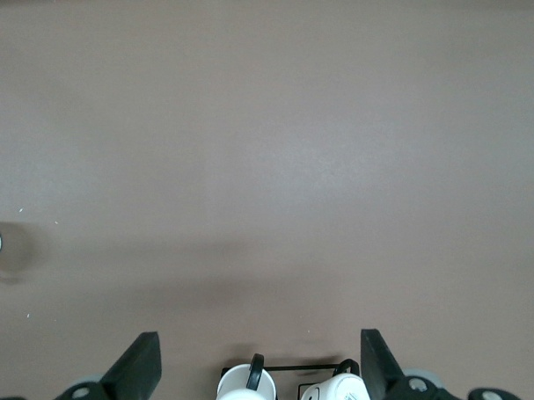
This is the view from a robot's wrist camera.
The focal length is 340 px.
* **L/R of the cup @ (245, 399) w.r.t. gripper:** Left.
* **the cup @ (245, 399) forward distance from tips along the approach axis:** 10.6 inches.
* **TCP vertical move in camera frame for the cup @ (245, 399):** Down.
